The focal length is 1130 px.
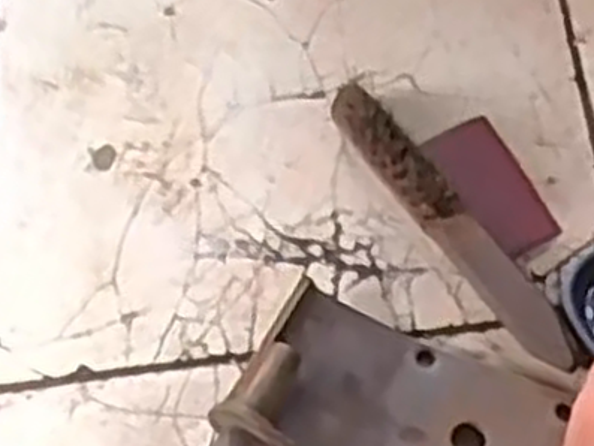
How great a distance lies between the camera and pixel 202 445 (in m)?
0.681

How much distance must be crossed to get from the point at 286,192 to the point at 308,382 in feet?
0.484

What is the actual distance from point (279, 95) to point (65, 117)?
0.474 feet

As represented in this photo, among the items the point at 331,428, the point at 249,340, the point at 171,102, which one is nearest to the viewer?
the point at 331,428

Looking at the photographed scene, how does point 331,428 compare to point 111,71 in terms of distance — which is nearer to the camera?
point 331,428

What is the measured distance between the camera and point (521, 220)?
0.719 metres

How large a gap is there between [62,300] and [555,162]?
1.076 ft

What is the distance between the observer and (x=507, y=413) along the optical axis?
653mm

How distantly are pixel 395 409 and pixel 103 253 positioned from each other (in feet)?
0.717

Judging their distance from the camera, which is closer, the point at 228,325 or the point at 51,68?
the point at 228,325

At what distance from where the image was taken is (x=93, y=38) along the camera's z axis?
822 mm

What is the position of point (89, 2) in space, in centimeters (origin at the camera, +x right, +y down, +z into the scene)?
(-14.6, -15.7, 83.6)

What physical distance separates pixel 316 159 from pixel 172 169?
0.312 feet

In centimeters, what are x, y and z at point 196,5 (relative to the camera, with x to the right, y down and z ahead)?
(-7.0, -15.5, 82.4)

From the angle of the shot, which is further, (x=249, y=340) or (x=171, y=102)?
(x=171, y=102)

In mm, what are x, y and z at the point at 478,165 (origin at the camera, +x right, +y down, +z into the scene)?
(119, -38, 737)

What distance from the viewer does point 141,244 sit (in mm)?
744

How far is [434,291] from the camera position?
70.7 cm

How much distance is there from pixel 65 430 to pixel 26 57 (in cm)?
27.2

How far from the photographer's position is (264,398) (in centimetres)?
63.4

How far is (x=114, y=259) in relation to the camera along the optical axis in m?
0.741

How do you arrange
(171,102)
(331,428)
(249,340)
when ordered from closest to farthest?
1. (331,428)
2. (249,340)
3. (171,102)

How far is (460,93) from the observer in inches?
30.25
